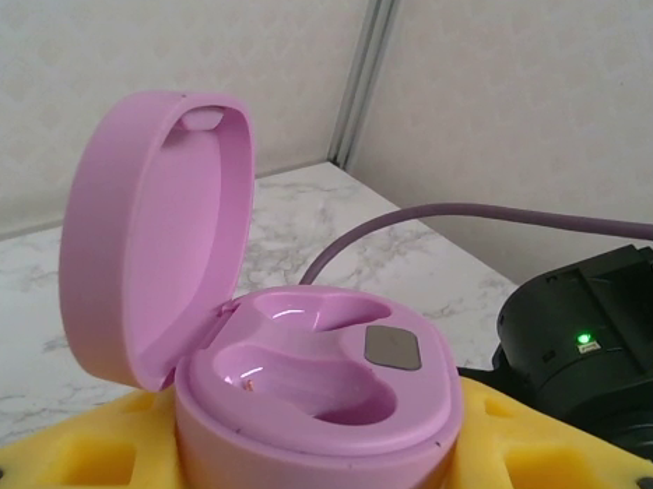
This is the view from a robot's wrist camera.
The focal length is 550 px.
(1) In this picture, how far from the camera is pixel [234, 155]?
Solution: 4.1 in.
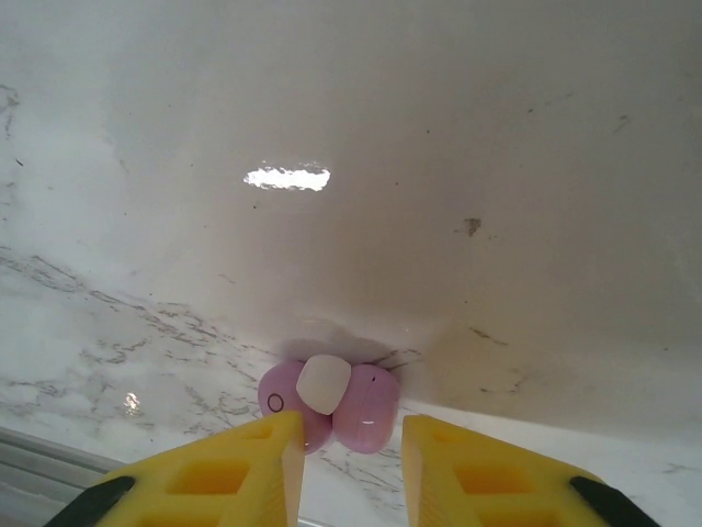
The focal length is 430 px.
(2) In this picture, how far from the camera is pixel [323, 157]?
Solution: 2.8 in.
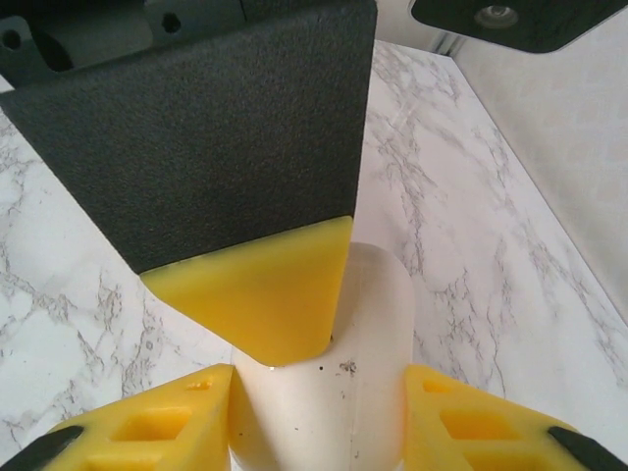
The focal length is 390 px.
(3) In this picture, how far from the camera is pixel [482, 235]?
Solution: 16.2 in.
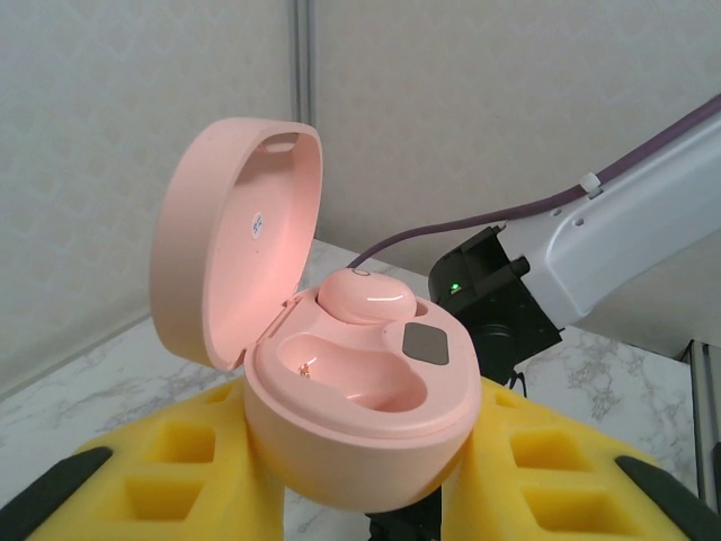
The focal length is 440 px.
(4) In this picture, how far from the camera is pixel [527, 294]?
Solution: 9.7 in.
